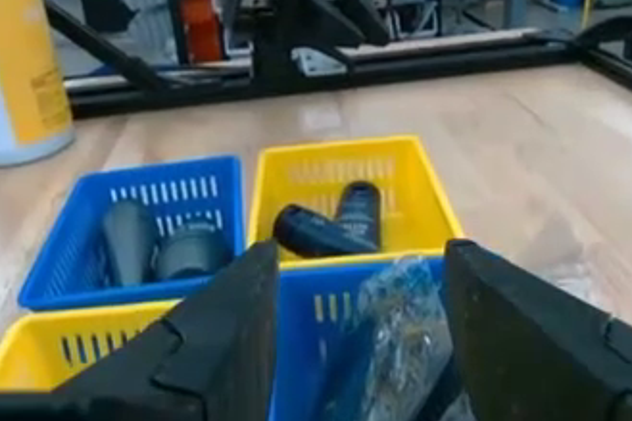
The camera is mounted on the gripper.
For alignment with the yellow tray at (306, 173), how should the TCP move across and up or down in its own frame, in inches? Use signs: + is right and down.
(-0.2, 4.3)
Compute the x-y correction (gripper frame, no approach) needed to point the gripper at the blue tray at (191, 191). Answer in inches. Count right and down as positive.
(-3.4, 4.7)
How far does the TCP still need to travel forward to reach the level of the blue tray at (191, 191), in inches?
12.2
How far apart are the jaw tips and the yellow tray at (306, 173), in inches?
13.2
